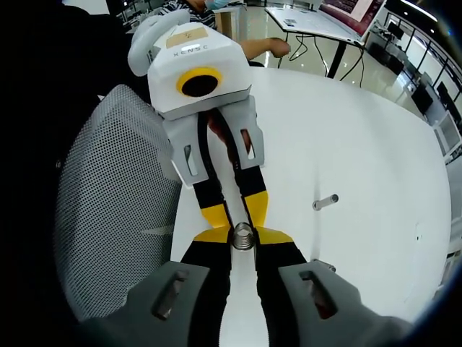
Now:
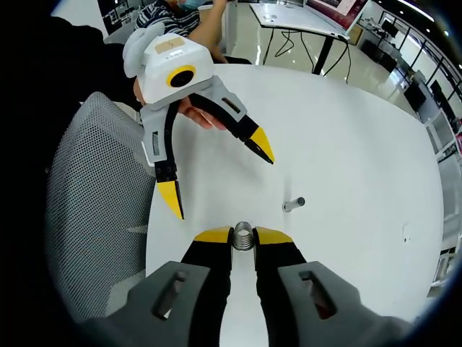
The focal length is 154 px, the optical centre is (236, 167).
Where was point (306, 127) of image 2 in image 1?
[329, 129]
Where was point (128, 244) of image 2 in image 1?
[150, 247]
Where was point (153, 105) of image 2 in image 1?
moved
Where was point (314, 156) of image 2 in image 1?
[338, 157]
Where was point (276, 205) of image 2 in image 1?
[306, 204]
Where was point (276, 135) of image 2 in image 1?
[303, 136]
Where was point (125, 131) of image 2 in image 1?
[152, 127]
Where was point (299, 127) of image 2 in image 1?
[323, 129]
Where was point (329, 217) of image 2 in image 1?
[353, 215]
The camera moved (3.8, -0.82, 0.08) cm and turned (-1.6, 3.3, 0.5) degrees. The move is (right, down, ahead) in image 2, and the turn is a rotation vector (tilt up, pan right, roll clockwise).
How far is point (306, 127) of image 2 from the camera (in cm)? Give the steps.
Match in image 1: (329, 129)
Lens distortion: too large to triangulate
Depth ≈ 29.5 cm
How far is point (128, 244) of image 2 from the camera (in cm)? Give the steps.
Match in image 1: (150, 247)
Lens distortion: too large to triangulate
Depth ≈ 20.1 cm
